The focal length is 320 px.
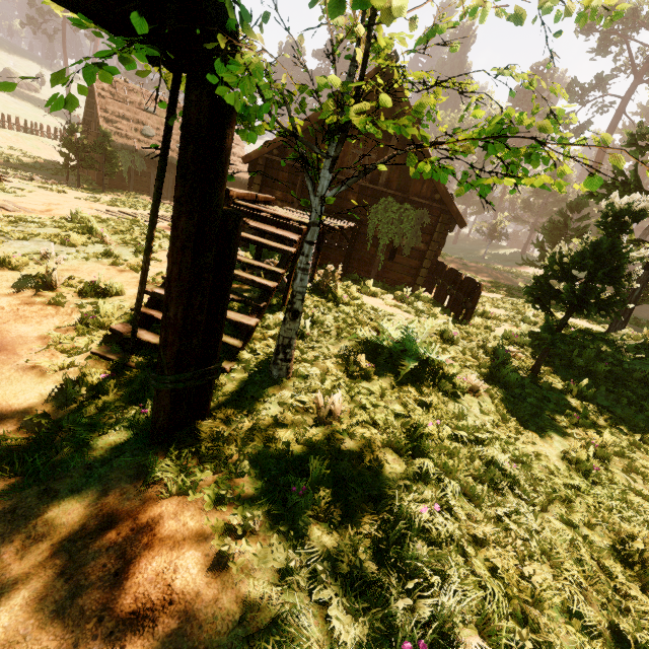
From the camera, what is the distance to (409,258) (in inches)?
541

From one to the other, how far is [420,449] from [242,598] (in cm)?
214

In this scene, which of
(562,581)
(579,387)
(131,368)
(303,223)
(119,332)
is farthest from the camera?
(579,387)

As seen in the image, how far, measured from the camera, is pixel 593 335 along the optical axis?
231 inches

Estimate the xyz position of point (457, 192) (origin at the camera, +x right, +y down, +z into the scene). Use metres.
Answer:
(1.18, -1.17, 2.86)

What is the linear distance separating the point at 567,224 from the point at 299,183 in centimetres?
1708

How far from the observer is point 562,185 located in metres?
2.63

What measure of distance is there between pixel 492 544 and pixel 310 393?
233cm

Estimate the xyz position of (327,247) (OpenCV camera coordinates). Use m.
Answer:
(0.11, -3.32, 14.05)

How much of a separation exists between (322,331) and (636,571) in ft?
14.7

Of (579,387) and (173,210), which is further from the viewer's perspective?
(579,387)

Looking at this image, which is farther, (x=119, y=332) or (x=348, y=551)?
(x=119, y=332)

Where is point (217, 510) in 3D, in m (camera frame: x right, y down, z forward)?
(-0.84, 1.47, 2.56)

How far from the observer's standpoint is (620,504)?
12.0ft

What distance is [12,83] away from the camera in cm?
127

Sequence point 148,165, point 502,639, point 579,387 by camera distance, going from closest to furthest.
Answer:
point 502,639 < point 579,387 < point 148,165

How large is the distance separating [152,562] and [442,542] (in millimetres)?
2117

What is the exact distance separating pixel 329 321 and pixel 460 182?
3417 millimetres

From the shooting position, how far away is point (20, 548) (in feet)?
6.98

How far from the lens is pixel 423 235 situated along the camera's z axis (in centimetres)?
1337

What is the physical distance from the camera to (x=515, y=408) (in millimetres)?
5047

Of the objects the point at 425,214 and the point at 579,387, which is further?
the point at 425,214

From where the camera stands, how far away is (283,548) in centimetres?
233
